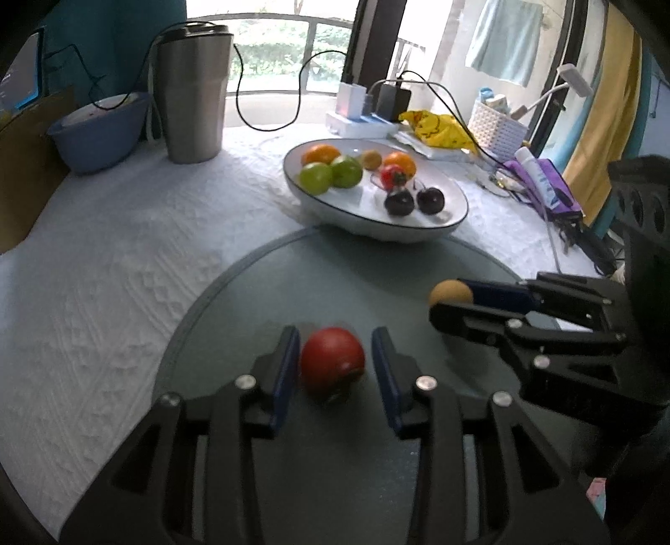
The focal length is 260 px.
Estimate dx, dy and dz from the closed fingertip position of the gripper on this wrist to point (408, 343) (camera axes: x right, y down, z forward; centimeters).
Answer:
(4.6, 0.9, 1.3)

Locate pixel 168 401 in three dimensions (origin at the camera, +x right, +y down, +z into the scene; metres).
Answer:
(-0.053, 0.042, 0.062)

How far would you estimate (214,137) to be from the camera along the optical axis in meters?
0.245

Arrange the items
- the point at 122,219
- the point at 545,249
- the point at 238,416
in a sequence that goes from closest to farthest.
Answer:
the point at 238,416 → the point at 122,219 → the point at 545,249

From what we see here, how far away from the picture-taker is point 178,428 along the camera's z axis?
54 mm

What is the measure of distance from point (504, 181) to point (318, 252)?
377 mm

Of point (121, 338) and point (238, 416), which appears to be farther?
point (121, 338)

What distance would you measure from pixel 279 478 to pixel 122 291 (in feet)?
0.484

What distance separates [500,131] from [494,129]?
12mm

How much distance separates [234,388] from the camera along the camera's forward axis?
2.89 inches

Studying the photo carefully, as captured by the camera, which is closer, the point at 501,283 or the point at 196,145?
the point at 501,283

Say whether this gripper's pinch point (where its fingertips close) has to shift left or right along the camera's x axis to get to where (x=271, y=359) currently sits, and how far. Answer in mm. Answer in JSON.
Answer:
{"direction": "left", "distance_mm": 23}

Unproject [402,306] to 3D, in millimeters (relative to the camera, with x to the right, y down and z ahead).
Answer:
(46, 24, 162)

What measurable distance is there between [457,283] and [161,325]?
175 millimetres

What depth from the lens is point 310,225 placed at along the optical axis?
0.666 feet

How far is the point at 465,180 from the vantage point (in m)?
0.332

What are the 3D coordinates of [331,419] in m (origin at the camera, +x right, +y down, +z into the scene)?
(-0.001, 0.072, 0.109)

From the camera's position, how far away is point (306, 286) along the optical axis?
160mm

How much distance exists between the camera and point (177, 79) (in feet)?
0.545

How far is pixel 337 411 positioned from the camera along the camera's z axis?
11.2 centimetres

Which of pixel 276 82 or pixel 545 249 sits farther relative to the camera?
pixel 276 82

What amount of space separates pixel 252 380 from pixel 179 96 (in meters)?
0.270

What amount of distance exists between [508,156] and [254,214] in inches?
20.14

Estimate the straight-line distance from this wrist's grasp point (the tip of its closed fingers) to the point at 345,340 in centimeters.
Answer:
2.2

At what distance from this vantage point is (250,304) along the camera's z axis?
14.4 cm

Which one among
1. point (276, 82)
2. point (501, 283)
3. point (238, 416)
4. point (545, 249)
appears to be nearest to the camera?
point (238, 416)

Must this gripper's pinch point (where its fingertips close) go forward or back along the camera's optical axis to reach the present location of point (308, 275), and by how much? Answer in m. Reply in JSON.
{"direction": "forward", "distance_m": 0.036}
